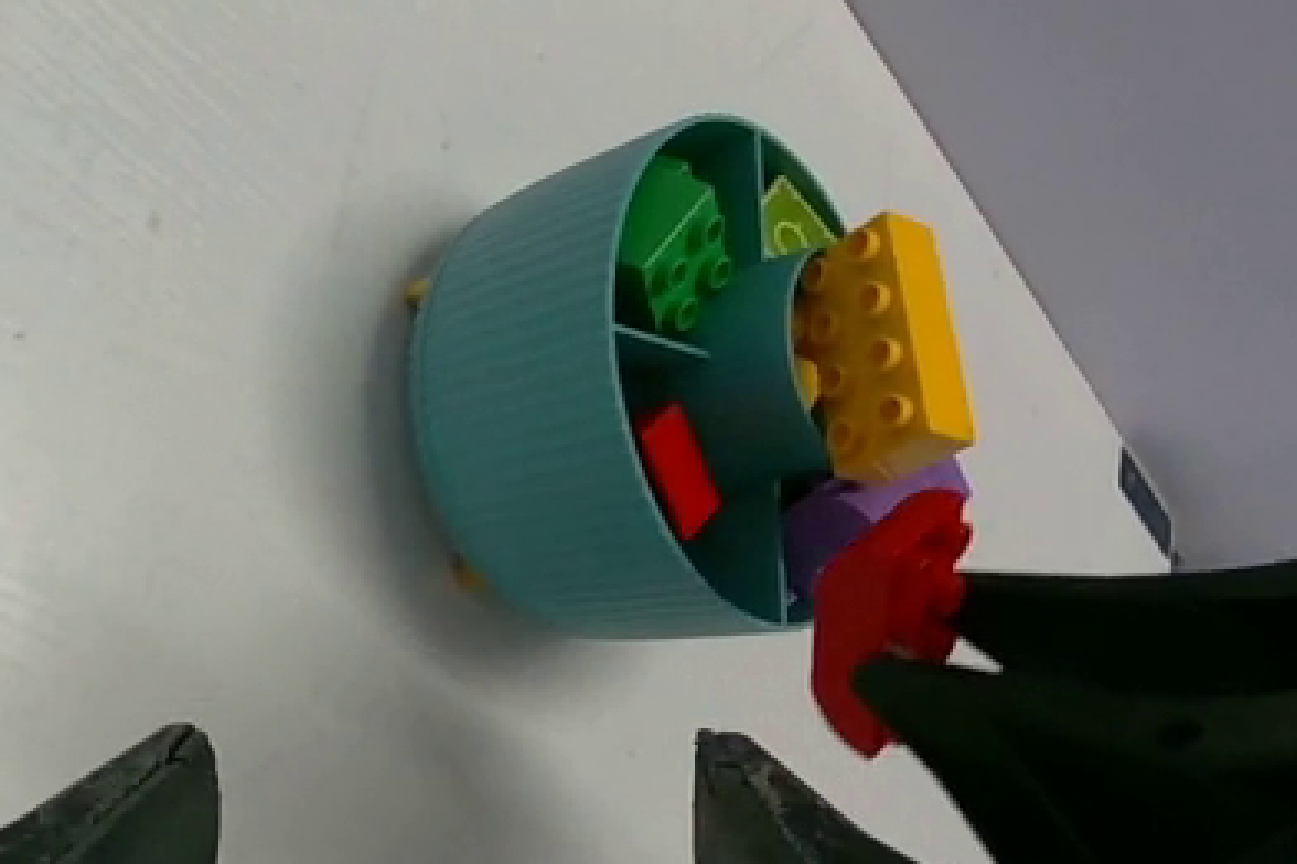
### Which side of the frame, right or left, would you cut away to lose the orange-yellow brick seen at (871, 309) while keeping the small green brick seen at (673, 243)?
right

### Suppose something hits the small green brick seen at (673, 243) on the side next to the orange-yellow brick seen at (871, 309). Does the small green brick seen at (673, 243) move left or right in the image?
left

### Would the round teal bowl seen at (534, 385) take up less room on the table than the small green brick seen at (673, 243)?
no

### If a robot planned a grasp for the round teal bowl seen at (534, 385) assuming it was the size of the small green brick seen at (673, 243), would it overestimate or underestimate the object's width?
underestimate

